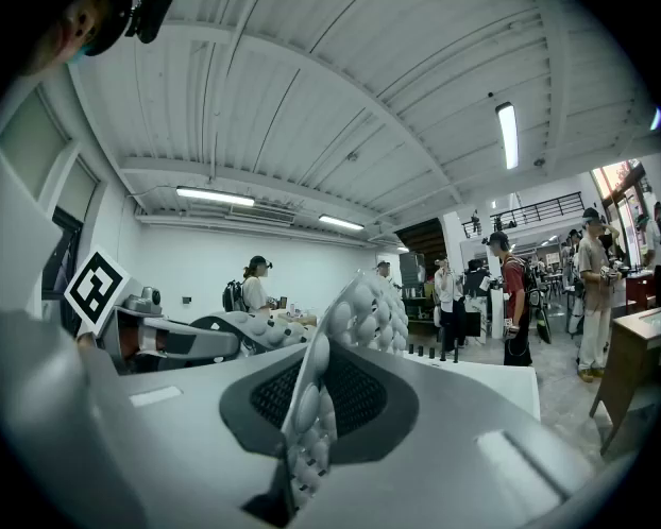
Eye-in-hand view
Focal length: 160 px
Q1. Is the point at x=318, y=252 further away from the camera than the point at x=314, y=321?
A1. Yes.

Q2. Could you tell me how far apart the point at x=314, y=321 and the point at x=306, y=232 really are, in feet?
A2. Approximately 6.7 ft.

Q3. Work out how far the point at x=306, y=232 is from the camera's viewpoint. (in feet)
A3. Approximately 12.4 ft.

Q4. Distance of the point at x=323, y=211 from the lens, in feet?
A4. Approximately 11.5 ft.

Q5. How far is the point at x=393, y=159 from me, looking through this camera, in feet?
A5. Approximately 6.5 ft.

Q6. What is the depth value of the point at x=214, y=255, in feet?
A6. Approximately 9.7 ft.

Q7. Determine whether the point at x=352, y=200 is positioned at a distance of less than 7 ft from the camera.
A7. No.

